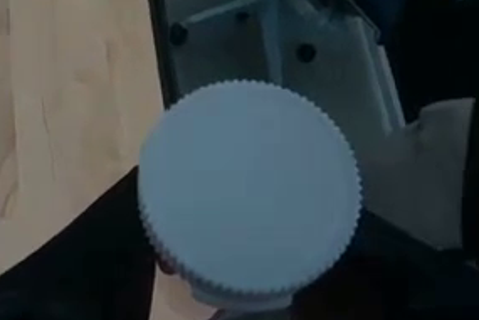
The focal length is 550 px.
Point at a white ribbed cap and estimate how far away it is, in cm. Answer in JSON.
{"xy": [251, 179], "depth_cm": 7.1}
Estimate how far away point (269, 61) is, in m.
1.996
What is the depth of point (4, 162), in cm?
41.6
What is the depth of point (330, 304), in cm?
7.7
